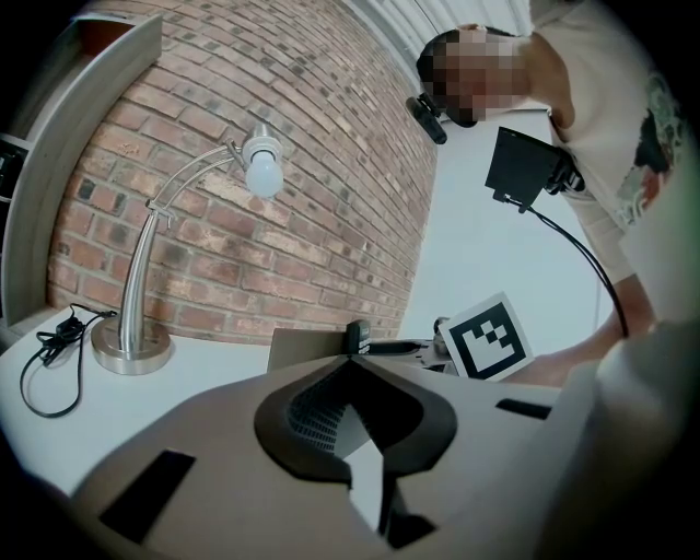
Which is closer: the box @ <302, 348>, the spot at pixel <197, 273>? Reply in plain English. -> When the box @ <302, 348> and the spot at pixel <197, 273> are compared by distance to the camera, the closer is the box @ <302, 348>.
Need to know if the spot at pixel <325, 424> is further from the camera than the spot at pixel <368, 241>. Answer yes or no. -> No
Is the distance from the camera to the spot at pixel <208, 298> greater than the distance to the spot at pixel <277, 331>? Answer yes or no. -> Yes
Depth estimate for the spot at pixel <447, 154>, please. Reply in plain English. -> In camera coordinates, the spot at pixel <447, 154> has a depth of 40.9 in.
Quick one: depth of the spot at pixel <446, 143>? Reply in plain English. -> Measured from the camera, the spot at pixel <446, 143> is 41.7 in away.
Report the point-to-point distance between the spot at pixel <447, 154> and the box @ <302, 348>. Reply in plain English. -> The spot at pixel <447, 154> and the box @ <302, 348> sit about 63.9 in from each other.
